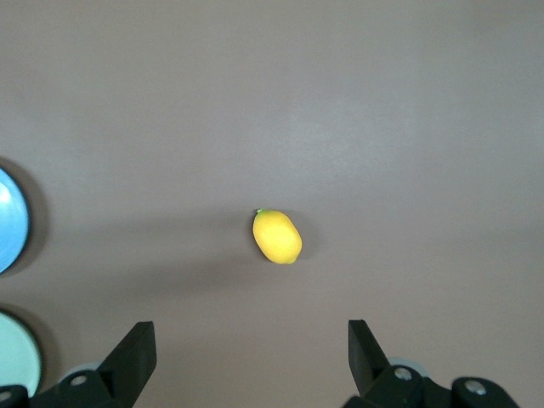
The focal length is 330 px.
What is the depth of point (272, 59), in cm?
49.3
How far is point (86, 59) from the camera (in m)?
0.490
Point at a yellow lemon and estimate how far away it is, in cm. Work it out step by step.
Pixel: (276, 235)
Edges: (258, 209), (293, 261)
Size in the image = √((293 - 258)² + (261 - 209)²) = 63 px
Actual size ≈ 9.5 cm
Distance from the camera = focal length · actual size / size in the image = 330 · 9.5 / 63 = 49.8 cm
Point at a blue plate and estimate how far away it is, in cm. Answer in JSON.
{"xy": [14, 210], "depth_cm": 50.0}
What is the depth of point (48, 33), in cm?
48.6
